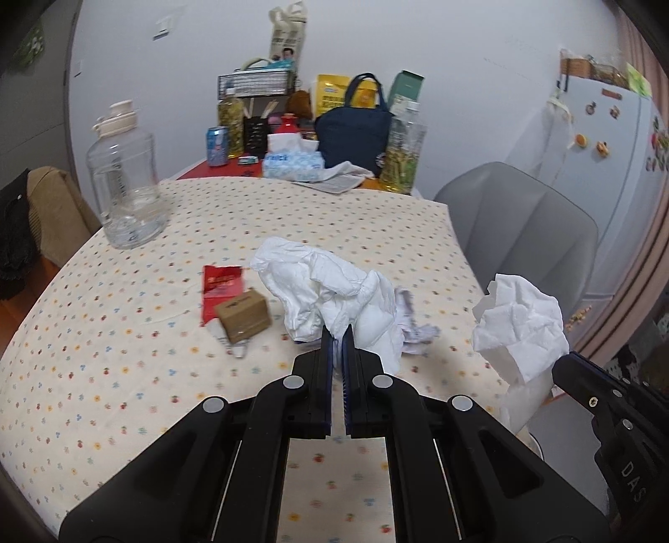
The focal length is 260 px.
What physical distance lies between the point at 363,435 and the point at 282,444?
0.027m

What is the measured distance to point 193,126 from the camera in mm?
854

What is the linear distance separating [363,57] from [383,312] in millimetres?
991

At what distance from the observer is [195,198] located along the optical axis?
0.464 metres

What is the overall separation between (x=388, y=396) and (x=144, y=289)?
31.6 cm

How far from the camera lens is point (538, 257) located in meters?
0.465

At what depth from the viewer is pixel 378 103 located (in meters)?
0.677

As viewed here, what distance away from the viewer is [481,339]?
5.10 inches

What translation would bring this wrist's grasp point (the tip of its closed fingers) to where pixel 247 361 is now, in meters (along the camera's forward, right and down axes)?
(0.085, -0.079, 0.051)

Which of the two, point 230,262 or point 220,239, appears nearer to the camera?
point 230,262

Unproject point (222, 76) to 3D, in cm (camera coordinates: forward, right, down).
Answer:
(64.0, -38.4, -65.8)

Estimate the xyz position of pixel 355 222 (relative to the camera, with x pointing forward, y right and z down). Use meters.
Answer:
(0.444, 0.038, -0.080)

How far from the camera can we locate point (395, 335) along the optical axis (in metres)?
0.133

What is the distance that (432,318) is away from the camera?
0.285 metres

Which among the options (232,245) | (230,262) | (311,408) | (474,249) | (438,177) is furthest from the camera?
(438,177)

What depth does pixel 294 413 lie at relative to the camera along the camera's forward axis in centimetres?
6.9

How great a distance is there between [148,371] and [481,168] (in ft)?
2.645

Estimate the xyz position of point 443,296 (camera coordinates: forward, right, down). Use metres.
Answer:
(0.318, 0.144, 0.038)

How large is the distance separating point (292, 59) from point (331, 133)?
39.7 cm

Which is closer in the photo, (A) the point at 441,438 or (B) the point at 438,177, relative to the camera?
(A) the point at 441,438

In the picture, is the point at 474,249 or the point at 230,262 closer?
the point at 230,262

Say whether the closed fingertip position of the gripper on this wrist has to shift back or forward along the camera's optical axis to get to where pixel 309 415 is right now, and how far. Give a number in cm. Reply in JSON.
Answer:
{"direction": "back", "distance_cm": 6.2}

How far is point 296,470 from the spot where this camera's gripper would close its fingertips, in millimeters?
119

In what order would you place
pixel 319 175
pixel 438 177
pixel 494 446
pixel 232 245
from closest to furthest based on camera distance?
pixel 494 446 < pixel 232 245 < pixel 319 175 < pixel 438 177

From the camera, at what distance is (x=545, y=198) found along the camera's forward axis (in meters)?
0.470

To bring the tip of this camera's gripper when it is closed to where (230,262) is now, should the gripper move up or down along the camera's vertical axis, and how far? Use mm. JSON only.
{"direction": "up", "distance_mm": 42}

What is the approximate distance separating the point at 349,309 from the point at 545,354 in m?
0.113
